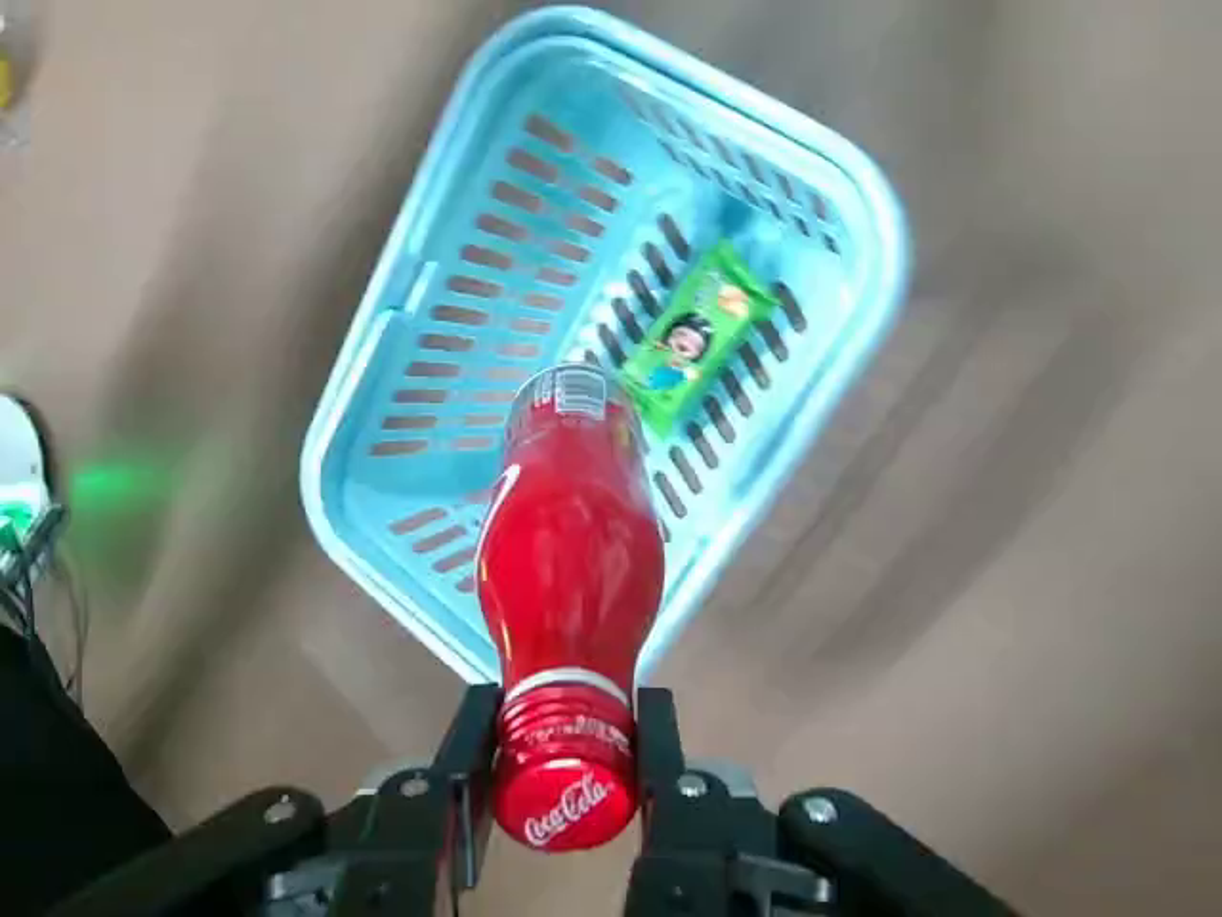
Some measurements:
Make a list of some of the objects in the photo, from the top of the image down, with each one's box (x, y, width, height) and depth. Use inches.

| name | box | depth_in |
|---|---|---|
| light blue plastic basket | [302, 8, 605, 672] | 17.2 |
| green snack packet | [621, 241, 156, 195] | 18.6 |

